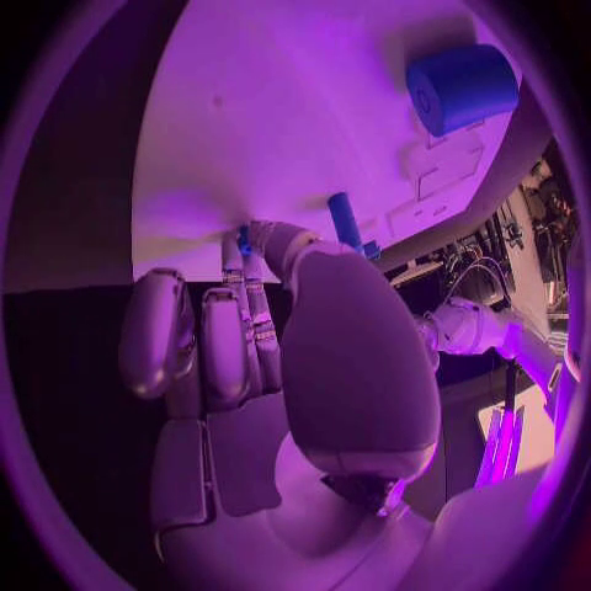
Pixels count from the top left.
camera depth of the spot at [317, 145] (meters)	0.081
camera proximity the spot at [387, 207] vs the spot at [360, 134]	spot at [360, 134]
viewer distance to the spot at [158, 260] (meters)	0.117
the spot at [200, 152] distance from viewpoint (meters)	0.062
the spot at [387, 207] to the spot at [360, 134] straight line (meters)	0.105
